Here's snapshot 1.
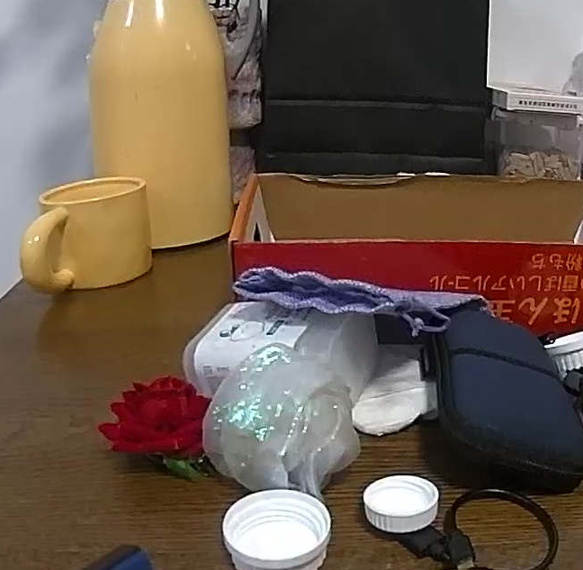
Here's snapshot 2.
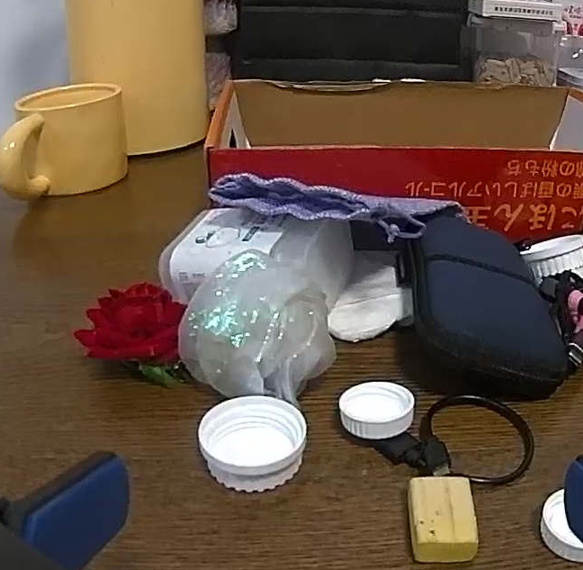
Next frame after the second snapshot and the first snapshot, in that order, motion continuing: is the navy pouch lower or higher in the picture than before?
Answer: Lower.
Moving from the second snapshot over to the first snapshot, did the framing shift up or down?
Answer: Up.
